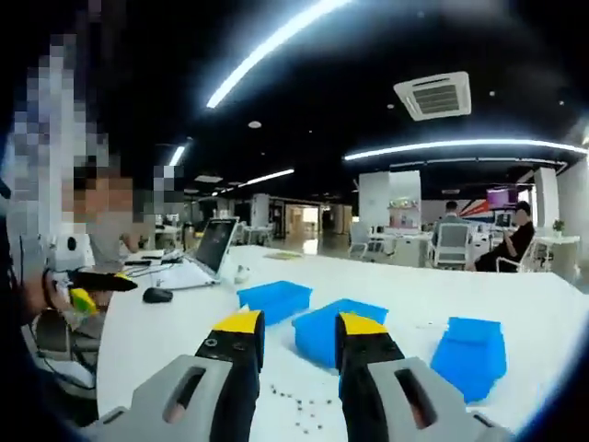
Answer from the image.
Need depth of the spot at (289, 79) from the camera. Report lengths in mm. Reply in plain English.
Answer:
The spot at (289, 79) sits 1875 millimeters from the camera.
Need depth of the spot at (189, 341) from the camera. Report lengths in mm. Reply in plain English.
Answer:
The spot at (189, 341) sits 277 millimeters from the camera.
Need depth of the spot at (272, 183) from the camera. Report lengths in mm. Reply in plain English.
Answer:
The spot at (272, 183) sits 5012 millimeters from the camera.
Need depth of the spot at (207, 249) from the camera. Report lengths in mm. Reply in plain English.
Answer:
The spot at (207, 249) sits 797 millimeters from the camera.
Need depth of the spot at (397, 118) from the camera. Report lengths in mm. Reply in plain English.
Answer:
The spot at (397, 118) sits 2362 millimeters from the camera.
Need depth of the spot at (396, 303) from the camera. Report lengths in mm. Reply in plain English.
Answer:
The spot at (396, 303) sits 472 millimeters from the camera.
